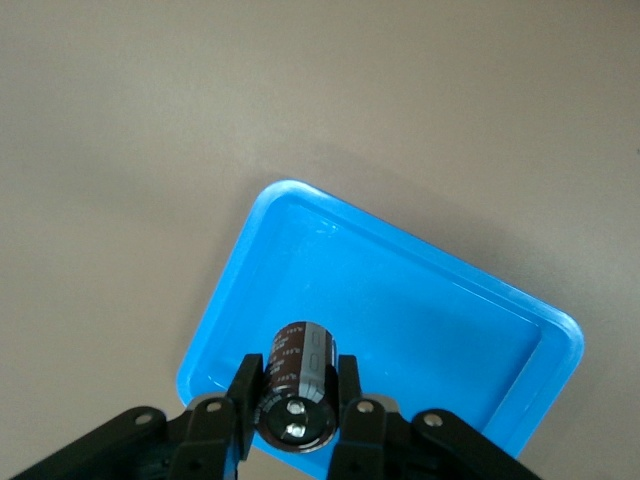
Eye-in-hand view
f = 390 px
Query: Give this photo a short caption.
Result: Gripper holding a capacitor over a tray
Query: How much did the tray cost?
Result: The photo doesn't show what the tray cost, so I can't tell.
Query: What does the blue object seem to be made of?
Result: It seems to be made of smooth, slightly shiny plastic.
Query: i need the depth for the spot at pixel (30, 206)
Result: In camera coordinates, the spot at pixel (30, 206) has a depth of 41.3 centimeters.
